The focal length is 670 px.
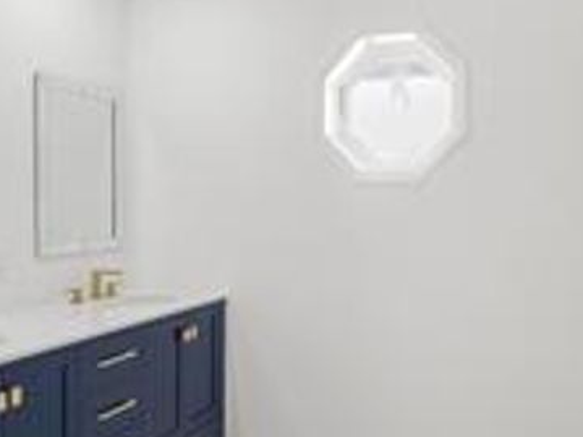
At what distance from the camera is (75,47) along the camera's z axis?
3.11m

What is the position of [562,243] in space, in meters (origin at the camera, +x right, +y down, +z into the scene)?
(1.06, 0.10, 2.53)

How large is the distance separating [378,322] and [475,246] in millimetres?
534

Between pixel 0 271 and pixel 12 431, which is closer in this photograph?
pixel 12 431

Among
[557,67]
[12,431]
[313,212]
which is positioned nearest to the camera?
[12,431]

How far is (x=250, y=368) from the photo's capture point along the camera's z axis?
3.11 metres

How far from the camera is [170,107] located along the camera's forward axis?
3315 mm

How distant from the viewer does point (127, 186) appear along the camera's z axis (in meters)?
3.41

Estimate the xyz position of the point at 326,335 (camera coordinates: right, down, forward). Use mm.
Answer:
(158, 522, 2958)

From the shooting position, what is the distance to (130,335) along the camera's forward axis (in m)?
2.48

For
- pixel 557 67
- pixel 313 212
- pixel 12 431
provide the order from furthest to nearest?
pixel 313 212, pixel 557 67, pixel 12 431

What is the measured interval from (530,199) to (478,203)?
0.20m

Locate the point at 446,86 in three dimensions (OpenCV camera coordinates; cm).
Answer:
(66, -56, 280)

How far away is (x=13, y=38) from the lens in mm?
2789

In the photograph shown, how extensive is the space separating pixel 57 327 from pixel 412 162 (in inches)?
59.7

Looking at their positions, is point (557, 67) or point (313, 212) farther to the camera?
point (313, 212)

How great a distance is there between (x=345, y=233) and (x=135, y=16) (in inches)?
61.1

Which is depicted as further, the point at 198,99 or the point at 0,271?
the point at 198,99

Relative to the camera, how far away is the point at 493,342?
8.71ft

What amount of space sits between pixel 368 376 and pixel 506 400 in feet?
1.92

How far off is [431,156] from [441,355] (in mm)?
832

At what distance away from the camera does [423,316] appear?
278 centimetres

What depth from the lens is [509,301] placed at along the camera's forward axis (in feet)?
8.60
